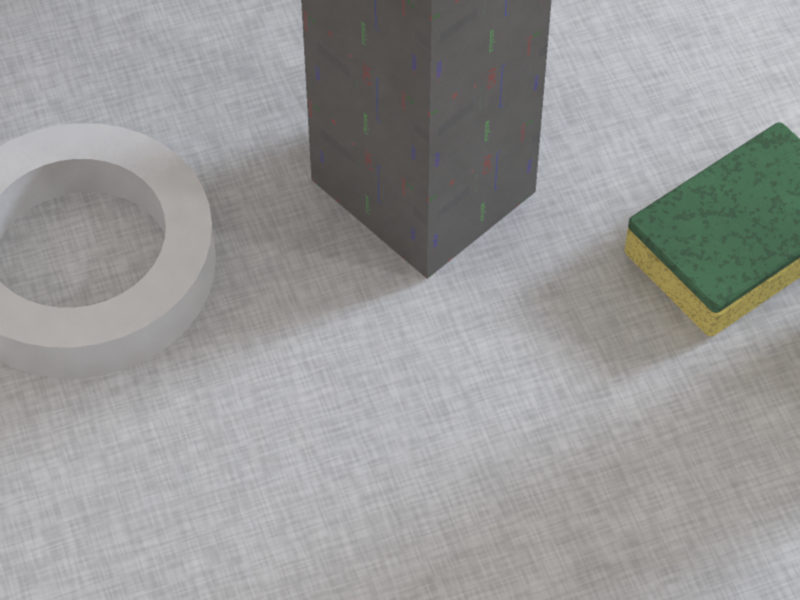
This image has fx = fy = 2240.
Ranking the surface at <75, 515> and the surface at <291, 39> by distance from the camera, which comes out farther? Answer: the surface at <291, 39>
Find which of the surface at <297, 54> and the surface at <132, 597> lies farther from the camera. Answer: the surface at <297, 54>
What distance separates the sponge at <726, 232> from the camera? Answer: 93.4 centimeters
